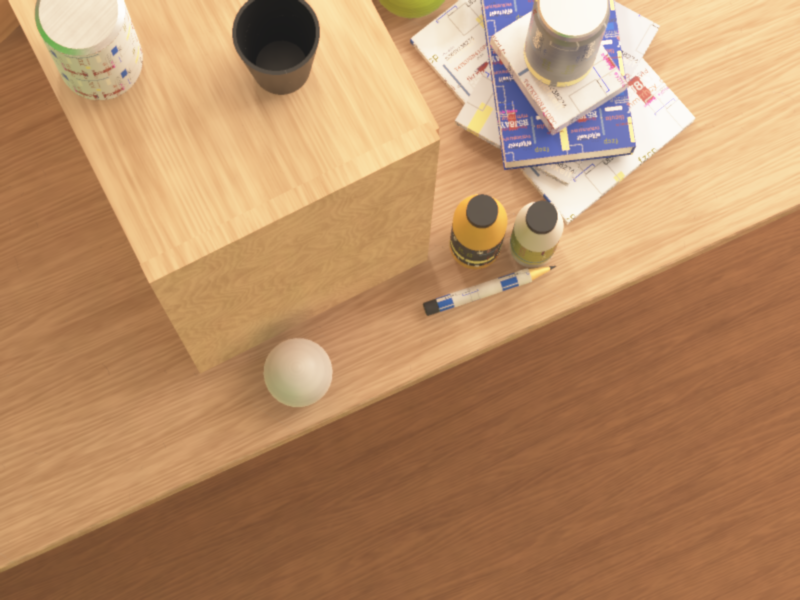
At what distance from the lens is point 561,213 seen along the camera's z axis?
2040 millimetres

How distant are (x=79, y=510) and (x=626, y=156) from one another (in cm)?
64.5

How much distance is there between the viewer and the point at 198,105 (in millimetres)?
1600

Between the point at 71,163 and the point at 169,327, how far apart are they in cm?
19.6

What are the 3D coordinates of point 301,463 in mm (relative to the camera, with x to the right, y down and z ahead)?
(-132, 220, 2746)

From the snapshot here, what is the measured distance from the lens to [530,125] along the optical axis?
2009 mm

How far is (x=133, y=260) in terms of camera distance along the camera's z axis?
2038 mm

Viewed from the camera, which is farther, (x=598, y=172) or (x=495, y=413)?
(x=495, y=413)

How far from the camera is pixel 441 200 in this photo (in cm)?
205.2

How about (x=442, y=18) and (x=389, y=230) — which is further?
(x=442, y=18)

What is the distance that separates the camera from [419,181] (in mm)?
1699

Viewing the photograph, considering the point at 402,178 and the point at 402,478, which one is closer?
the point at 402,178

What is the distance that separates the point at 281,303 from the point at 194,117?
330 millimetres

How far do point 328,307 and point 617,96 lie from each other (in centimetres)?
35.3

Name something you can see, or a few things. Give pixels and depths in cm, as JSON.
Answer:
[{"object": "marker", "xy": [483, 290], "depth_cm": 202.1}]

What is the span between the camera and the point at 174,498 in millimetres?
2736

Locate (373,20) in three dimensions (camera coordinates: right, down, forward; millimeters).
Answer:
(-21, -221, 1615)

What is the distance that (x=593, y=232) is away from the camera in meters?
2.05
